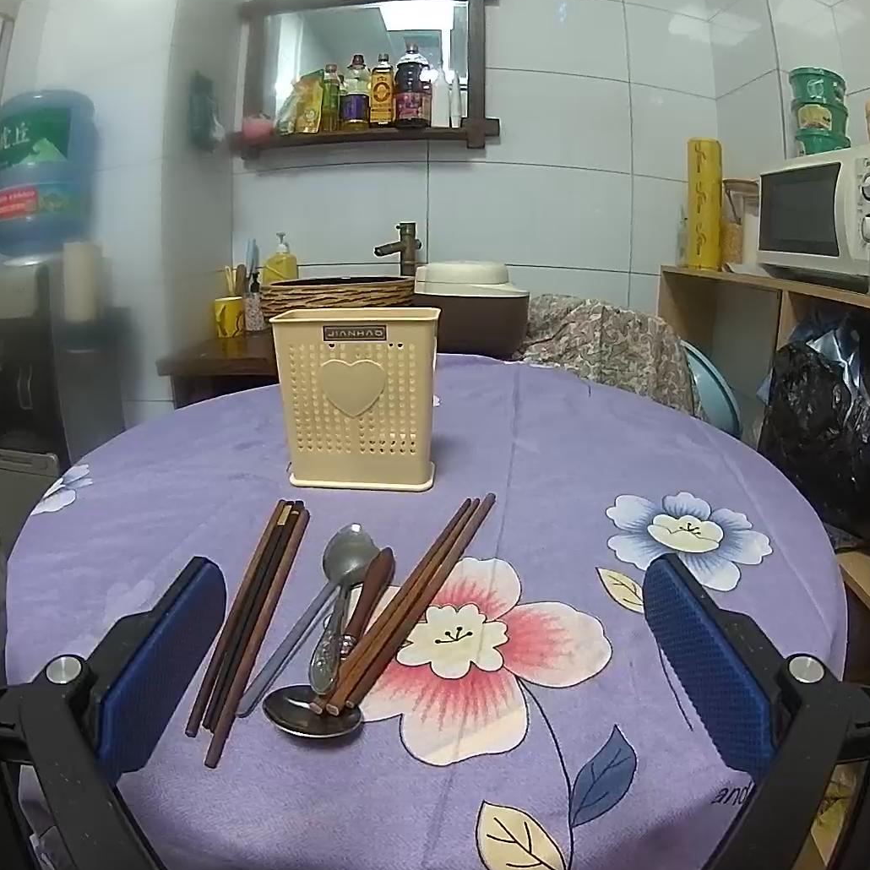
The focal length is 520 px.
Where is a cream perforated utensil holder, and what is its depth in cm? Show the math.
Location: (354, 372)
Opposite edges: (281, 394), (432, 399)
Size in pixels = sqrt((432 - 281)^2 + (399 - 394)^2) = 151 px
True size ≈ 13.2 cm
Distance from the camera = focal length * true size / size in pixels = 520 * 13.2 / 151 = 45.5 cm
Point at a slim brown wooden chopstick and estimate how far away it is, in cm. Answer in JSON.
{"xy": [391, 642], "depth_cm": 27.2}
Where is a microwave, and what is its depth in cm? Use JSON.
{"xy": [818, 203], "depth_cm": 74.6}
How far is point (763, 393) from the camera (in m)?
0.828
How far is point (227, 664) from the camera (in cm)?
24.6
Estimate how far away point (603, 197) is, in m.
1.351
